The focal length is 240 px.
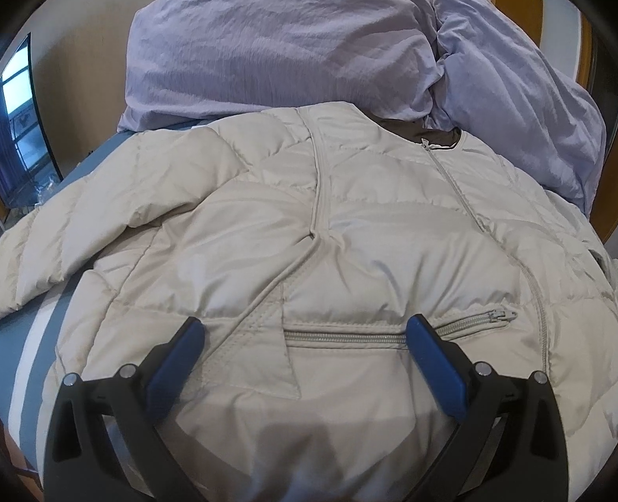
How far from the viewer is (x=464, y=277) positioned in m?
0.106

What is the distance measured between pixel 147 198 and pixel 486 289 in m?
0.215

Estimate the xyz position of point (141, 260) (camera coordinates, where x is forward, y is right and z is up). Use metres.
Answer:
(0.126, -0.105, -0.006)

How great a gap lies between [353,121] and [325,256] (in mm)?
242

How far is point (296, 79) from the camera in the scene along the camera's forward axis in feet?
0.991

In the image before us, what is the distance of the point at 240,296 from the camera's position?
0.104m

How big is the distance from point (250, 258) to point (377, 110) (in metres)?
0.355

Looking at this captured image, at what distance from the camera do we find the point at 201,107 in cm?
32.4

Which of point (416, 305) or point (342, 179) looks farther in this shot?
point (342, 179)

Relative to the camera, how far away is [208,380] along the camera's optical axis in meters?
0.085

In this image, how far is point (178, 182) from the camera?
6.06 inches

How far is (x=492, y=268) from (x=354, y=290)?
8.6cm

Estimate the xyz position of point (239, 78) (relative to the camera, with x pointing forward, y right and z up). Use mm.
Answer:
(301, -109, 274)

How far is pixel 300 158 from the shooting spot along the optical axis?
8.50 inches

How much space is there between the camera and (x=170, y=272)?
0.391 ft

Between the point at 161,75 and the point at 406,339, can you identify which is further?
the point at 161,75

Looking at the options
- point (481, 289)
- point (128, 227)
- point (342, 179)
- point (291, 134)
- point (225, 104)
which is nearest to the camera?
point (481, 289)

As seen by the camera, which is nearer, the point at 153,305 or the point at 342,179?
the point at 153,305

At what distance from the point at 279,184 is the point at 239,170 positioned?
4.0 cm

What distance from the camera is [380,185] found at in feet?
0.624

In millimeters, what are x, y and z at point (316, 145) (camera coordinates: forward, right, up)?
(242, 8, 113)

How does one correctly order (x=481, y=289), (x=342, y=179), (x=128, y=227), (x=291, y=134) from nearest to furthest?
(x=481, y=289) → (x=128, y=227) → (x=342, y=179) → (x=291, y=134)

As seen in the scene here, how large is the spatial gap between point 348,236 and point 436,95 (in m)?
0.402
